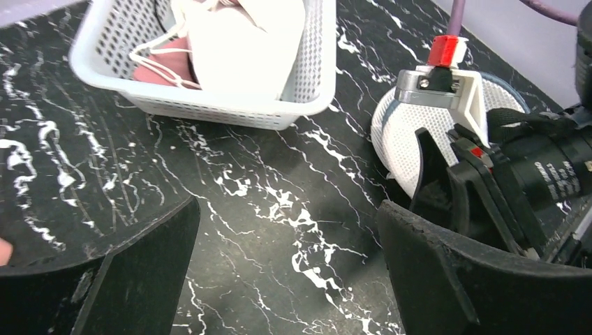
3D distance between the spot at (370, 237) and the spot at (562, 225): 29.2 cm
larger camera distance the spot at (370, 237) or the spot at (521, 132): the spot at (370, 237)
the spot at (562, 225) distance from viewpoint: 42.2 cm
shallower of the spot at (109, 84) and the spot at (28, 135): the spot at (109, 84)
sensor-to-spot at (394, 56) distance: 50.2 cm
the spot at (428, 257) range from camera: 9.3 cm
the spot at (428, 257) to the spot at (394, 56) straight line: 48.1 cm
